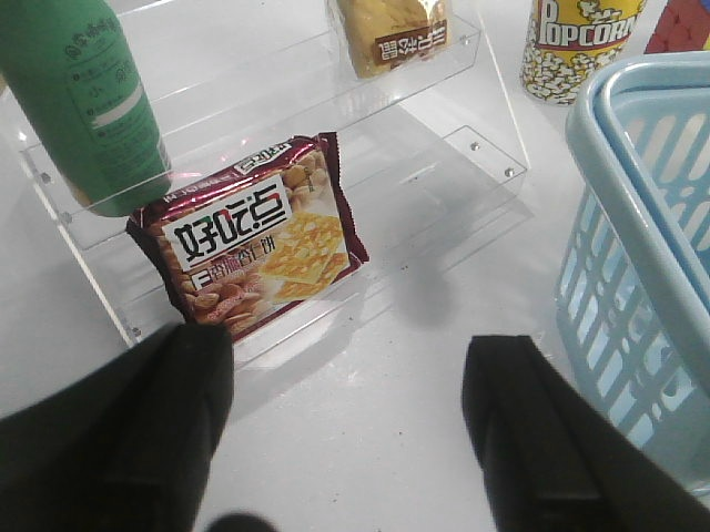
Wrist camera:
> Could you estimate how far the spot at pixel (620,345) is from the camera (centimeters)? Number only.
31.2
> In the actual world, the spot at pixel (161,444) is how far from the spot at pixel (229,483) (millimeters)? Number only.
302
